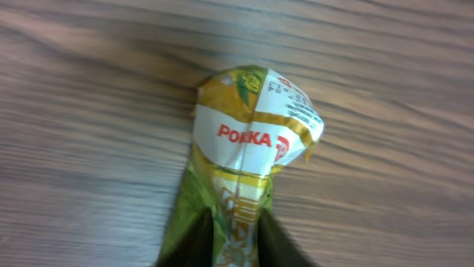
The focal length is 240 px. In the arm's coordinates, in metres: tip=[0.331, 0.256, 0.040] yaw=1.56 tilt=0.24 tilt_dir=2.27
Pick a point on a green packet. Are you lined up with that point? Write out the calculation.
Green packet: pixel (259, 124)
Spot straight below the gripper: (234, 220)
Offset right in the image ~ 0.008 m
Offset up in the image ~ 0.040 m
Image right, in the arm's axes = (cos(yaw), sin(yaw)) = (cos(1.56), sin(1.56)) = (0.011, 1.000)
Image up, in the arm's axes = (-sin(yaw), cos(yaw)) = (-1.000, 0.011)
Move = offset right * image right + offset up * image up = 0.008 * (0.011, 1.000) + 0.040 * (-1.000, 0.011) = (-0.040, 0.008) m
Target = tip + move = (0.331, 0.256) + (-0.040, 0.008) = (0.291, 0.264) m
Distance to move = sqrt((-0.040)**2 + 0.008**2) = 0.041 m
Lined up (within 0.02 m)? 0.041 >= 0.02, so no
